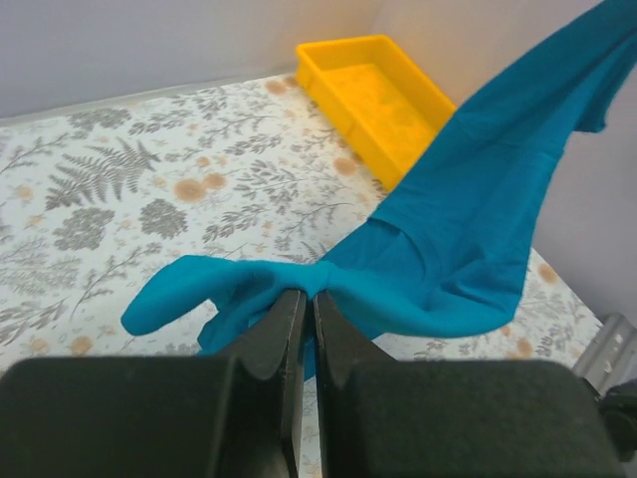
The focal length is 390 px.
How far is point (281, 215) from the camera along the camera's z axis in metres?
0.568

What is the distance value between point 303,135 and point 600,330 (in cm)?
61.1

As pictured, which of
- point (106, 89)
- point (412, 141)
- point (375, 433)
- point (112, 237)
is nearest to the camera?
point (375, 433)

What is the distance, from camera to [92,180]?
0.499 m

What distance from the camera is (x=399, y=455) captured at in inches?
1.12

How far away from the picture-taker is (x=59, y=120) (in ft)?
1.736

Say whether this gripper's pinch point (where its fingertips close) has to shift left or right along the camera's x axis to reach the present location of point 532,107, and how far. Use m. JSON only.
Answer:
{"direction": "right", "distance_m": 0.179}

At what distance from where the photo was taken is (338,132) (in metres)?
0.703

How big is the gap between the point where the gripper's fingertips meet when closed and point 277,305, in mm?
35

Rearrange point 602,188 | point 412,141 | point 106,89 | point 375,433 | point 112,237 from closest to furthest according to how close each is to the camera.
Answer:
point 375,433 → point 112,237 → point 106,89 → point 602,188 → point 412,141

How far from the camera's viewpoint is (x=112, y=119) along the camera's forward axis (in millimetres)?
558

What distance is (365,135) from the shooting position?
644mm

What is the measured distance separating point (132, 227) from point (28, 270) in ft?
0.387

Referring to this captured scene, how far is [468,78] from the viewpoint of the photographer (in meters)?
0.733

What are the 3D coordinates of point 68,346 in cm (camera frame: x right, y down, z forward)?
(-24.9, 10.6, 39.6)

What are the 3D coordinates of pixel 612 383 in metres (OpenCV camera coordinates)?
(0.478, 0.223, 0.610)

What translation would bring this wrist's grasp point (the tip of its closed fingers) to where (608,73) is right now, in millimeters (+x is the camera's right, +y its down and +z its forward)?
(219, -142, 133)

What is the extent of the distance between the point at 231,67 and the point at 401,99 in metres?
0.359

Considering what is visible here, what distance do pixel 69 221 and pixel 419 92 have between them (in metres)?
0.674

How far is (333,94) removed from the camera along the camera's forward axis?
0.661 metres

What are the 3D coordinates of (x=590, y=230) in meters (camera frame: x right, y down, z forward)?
(0.488, -0.021, 0.672)

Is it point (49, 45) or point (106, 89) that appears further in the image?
point (106, 89)

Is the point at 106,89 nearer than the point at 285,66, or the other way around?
the point at 106,89

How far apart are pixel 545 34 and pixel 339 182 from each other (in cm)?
40.3

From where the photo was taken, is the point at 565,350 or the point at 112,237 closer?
the point at 112,237

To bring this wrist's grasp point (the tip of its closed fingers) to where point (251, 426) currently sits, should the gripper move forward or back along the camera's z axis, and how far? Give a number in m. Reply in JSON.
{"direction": "back", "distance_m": 0.104}

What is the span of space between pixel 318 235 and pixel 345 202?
0.086m
